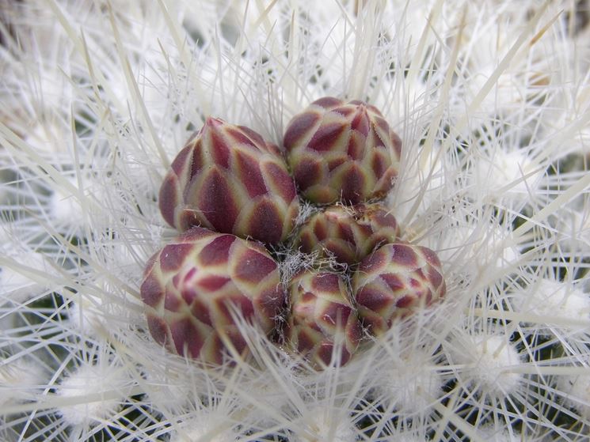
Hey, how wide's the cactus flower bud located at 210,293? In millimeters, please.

20 millimeters

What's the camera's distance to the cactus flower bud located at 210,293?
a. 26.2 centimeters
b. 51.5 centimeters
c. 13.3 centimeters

c. 13.3 centimeters

